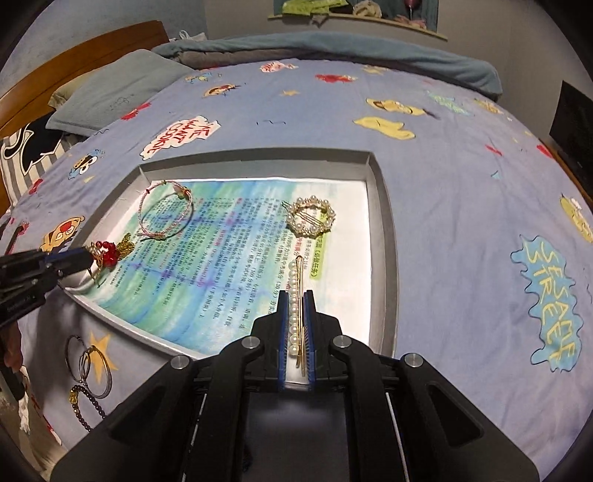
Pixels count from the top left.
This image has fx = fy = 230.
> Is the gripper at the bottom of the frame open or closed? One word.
Closed
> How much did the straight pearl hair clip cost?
The photo can't tell us what the clip cost.
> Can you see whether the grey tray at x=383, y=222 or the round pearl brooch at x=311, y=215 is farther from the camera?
round pearl brooch
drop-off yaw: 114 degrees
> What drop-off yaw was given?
The drop-off yaw given is 114 degrees.
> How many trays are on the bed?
There is one tray on the bed.
